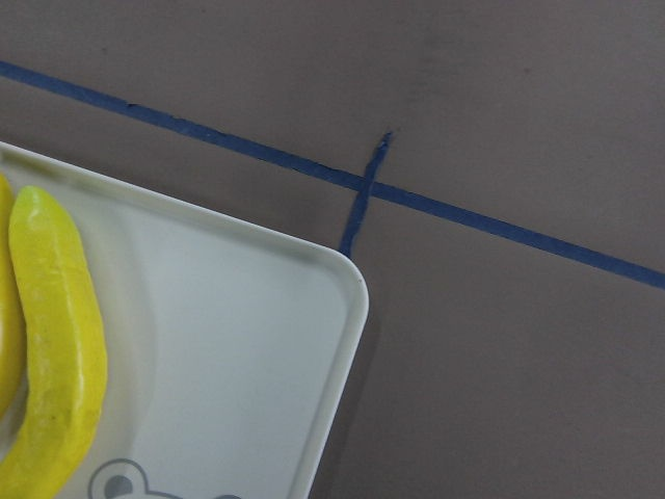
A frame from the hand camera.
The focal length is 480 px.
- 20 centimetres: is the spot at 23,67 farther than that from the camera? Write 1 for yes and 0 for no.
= 1
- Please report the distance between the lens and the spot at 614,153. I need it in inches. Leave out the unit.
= 12.6
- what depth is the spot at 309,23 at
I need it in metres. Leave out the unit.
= 0.328
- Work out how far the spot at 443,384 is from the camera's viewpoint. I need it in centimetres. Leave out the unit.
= 29.9
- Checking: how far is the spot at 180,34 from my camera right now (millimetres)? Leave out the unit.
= 325
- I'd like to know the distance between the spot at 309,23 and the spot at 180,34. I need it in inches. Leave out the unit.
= 3.4
